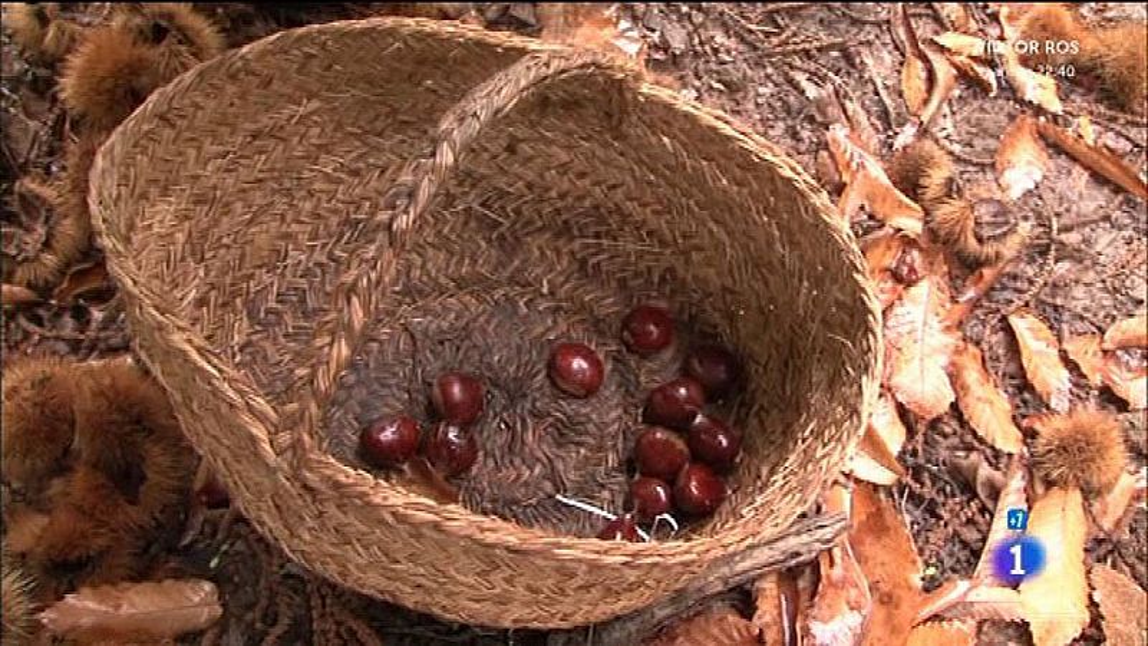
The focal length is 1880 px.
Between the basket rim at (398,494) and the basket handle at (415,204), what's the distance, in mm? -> around 126 millimetres
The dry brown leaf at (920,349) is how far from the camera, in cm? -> around 106.1 centimetres
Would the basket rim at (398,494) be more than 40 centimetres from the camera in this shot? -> yes
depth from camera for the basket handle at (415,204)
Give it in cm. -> around 81.9 centimetres
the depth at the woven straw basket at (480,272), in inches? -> around 42.0 inches
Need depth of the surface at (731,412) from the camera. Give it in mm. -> around 1035 millimetres
